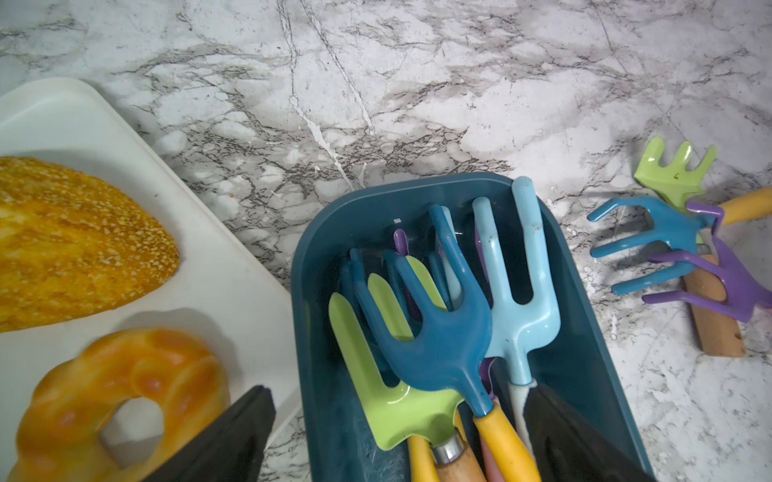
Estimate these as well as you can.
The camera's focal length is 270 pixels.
Q: Which border of the image, left or right, is farther from the glazed doughnut located at (157, 364)?
A. left
B. right
A: B
Q: The dark teal storage box located at (572, 364) should sit in the middle of the final image. Trimming is not allowed, only adding canvas: which side, left or right?
A. right
B. left
A: A
Q: Would it be wrong to say the part of the white tray located at (221, 298) is in the right half of the picture?
A. no
B. yes
A: B
